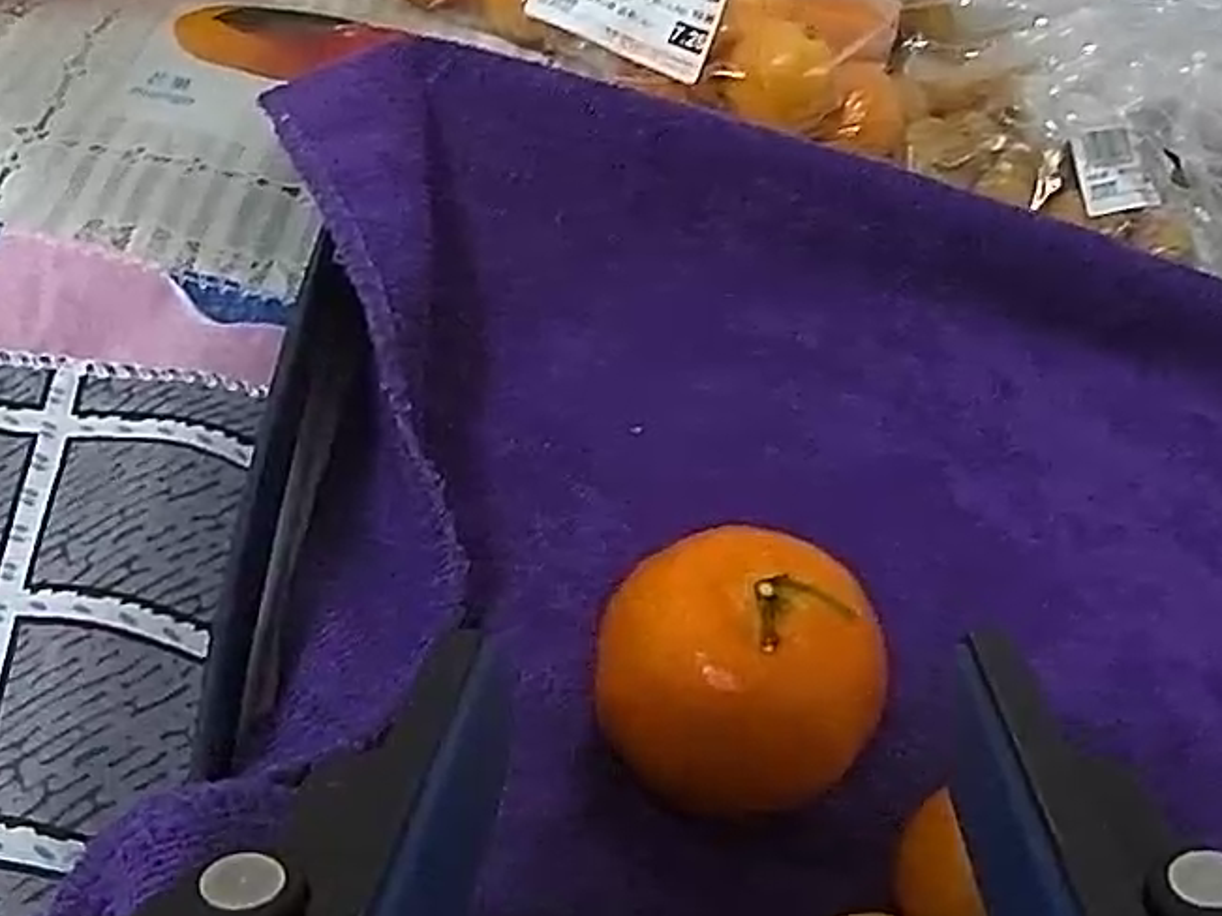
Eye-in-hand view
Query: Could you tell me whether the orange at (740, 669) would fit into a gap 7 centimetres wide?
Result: yes
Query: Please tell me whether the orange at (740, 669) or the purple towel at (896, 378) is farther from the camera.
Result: purple towel
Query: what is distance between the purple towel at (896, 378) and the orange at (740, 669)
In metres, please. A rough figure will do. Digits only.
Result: 0.13
